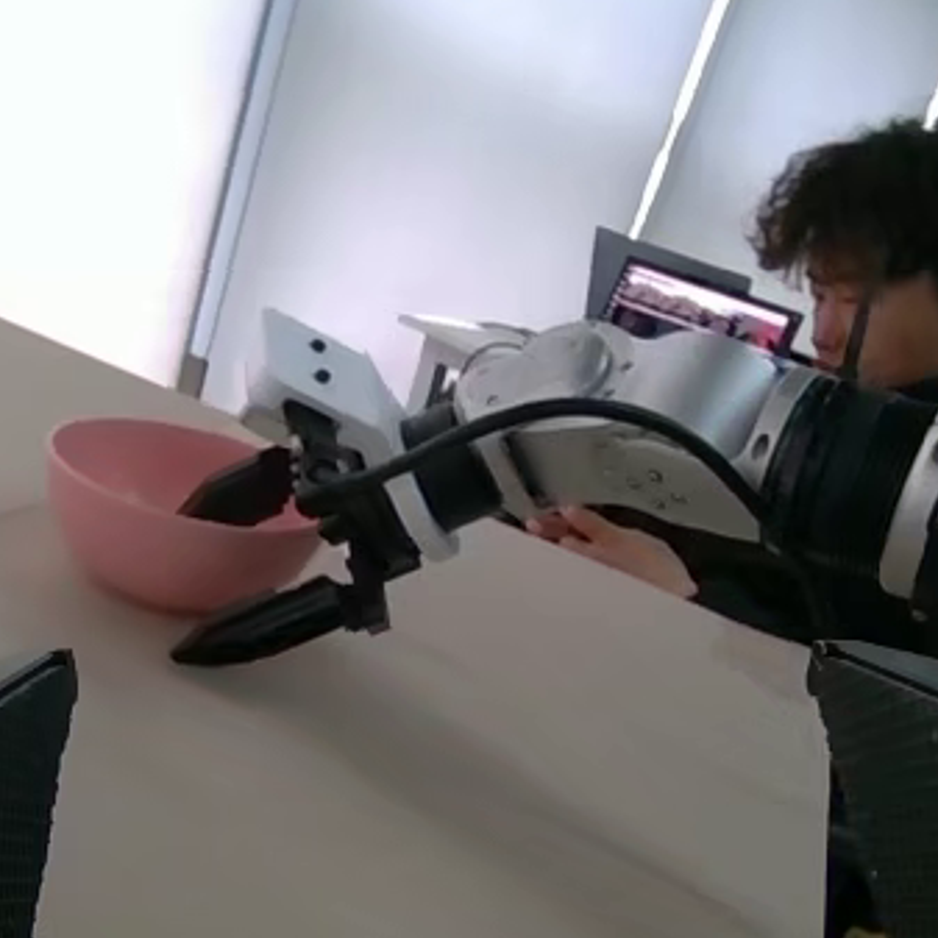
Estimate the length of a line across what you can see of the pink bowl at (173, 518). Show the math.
Actual size ≈ 11.1 cm
Endpoints: (52, 498), (319, 543)
Size in the image = √((319 - 52)² + (543 - 498)²) = 271 px
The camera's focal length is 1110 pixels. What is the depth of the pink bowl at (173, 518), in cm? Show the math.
Depth = focal length × actual size / size in the image = 1110 × 11.1 / 271 = 45.5 cm
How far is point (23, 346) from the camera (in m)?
0.798
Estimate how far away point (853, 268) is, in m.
0.917
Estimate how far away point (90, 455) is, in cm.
51.0
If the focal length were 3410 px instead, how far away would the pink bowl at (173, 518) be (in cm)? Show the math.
Depth = focal length × actual size / size in the image = 3410 × 11.1 / 271 = 139.7 cm
